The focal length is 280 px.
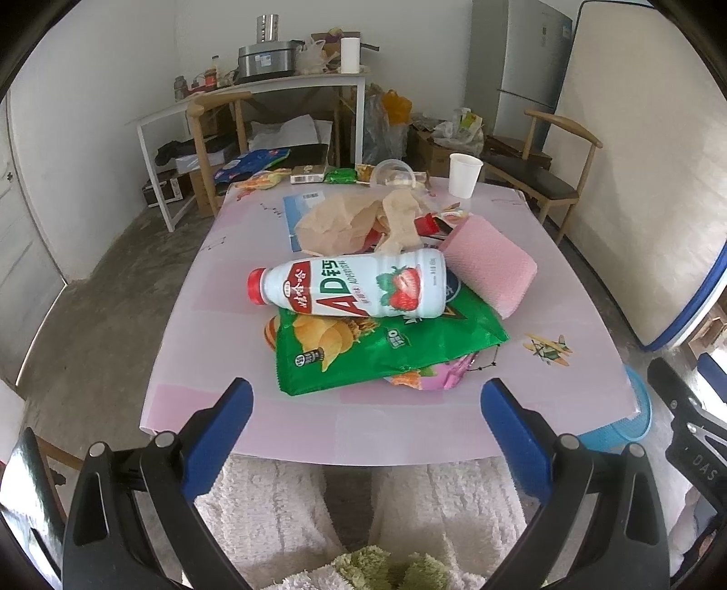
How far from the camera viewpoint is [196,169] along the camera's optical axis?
115.1 centimetres

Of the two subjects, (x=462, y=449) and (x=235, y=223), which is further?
(x=235, y=223)

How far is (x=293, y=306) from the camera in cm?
26.6

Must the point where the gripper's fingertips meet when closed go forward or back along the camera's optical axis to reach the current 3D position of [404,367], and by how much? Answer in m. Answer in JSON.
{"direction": "forward", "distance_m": 0.107}

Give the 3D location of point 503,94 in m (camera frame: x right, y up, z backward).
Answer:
(0.921, 1.390, -1.270)

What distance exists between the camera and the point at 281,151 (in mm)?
827

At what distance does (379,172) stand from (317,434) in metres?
0.45

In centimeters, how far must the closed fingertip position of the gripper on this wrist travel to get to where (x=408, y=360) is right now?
12.0

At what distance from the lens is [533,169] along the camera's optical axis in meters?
1.01

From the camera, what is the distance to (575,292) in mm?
348

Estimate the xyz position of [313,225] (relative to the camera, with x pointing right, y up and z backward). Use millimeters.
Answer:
(-51, 82, -277)

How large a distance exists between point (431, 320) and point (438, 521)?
0.21 meters

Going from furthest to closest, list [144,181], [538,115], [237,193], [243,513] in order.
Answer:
[144,181]
[538,115]
[237,193]
[243,513]

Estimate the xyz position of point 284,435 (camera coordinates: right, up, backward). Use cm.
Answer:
(-6.7, -11.2, -21.4)

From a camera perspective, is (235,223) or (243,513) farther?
(235,223)

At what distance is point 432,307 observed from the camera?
9.32 inches

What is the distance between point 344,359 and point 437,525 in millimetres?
204

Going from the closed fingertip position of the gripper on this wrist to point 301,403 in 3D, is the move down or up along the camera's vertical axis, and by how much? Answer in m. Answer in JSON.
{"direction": "down", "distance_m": 0.054}

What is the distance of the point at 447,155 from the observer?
4.946 ft

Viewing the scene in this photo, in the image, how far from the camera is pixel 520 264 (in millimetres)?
279

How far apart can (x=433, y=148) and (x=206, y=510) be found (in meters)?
1.84

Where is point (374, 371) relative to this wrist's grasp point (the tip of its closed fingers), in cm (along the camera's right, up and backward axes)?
(1.0, -2.1, -9.8)

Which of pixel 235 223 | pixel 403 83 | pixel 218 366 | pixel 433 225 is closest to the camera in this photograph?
pixel 218 366

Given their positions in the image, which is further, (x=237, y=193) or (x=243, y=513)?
(x=237, y=193)

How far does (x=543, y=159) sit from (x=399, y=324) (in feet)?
5.02

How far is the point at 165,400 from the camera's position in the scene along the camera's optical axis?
224mm

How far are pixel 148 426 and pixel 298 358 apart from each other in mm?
183
